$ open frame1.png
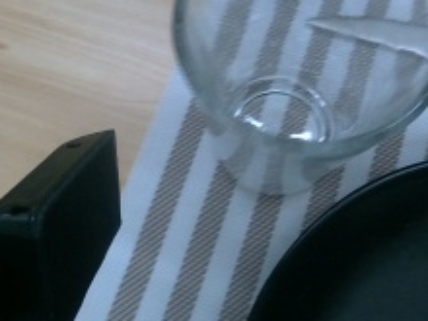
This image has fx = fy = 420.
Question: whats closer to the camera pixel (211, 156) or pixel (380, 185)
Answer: Pixel (380, 185)

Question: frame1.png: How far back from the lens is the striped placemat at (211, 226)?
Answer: 193 mm

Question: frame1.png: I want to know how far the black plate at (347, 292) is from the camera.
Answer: 175 mm

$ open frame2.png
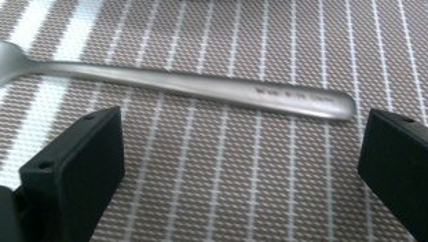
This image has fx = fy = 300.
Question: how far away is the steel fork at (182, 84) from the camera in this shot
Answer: 112 mm

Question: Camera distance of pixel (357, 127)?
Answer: 110 mm

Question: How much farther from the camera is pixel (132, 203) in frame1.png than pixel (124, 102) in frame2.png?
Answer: 85 mm

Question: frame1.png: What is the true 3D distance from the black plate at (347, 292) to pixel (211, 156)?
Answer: 83 mm

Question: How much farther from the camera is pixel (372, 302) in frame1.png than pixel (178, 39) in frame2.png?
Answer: 50 mm

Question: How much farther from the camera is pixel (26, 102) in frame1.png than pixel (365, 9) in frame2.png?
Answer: 77 mm

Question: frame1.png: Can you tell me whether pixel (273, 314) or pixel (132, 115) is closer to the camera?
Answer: Pixel (273, 314)

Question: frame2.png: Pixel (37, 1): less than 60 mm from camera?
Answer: No

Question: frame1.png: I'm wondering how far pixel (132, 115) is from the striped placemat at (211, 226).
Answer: 65 mm

